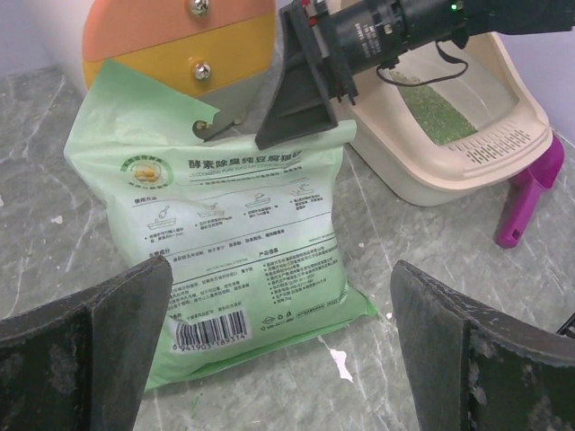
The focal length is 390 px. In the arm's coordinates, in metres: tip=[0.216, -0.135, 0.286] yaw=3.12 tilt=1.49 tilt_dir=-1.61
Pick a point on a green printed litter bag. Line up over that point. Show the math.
Green printed litter bag: at (221, 206)
Where the gripper would land: (239, 396)
Gap right in the picture ≈ -0.035 m
Gap up in the picture ≈ 0.142 m
Picture right, in the arm's axes = (cos(yaw), sin(yaw)) = (cos(3.12), sin(3.12)) = (-1.000, 0.022)
Picture up, in the arm's axes = (-sin(yaw), cos(yaw)) = (-0.022, -1.000)
Move = gap right * picture right + gap up * picture up = -0.035 * (-1.000, 0.022) + 0.142 * (-0.022, -1.000) = (0.032, -0.143) m
Target = tip + move = (0.216, -0.135) + (0.032, -0.143) = (0.248, -0.278) m
Distance to move = sqrt(0.032^2 + (-0.143)^2) = 0.147 m
Lined up before the move (within 0.02 m)? 0.147 >= 0.02, so no
